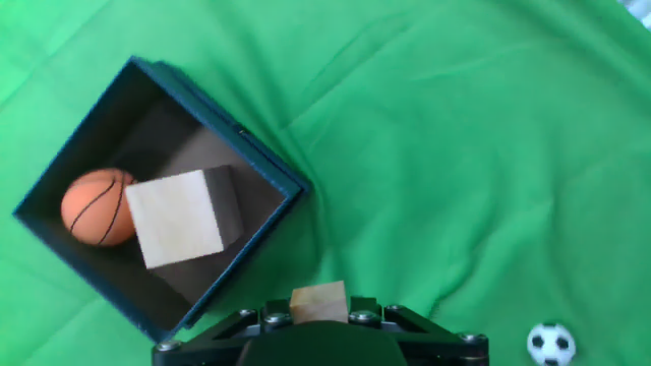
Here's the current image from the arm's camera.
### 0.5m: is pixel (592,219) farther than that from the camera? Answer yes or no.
No

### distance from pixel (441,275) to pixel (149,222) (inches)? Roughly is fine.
9in

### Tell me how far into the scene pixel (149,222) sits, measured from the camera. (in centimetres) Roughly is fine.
33cm

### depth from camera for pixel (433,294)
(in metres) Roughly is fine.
0.39m

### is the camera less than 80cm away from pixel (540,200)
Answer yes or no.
Yes

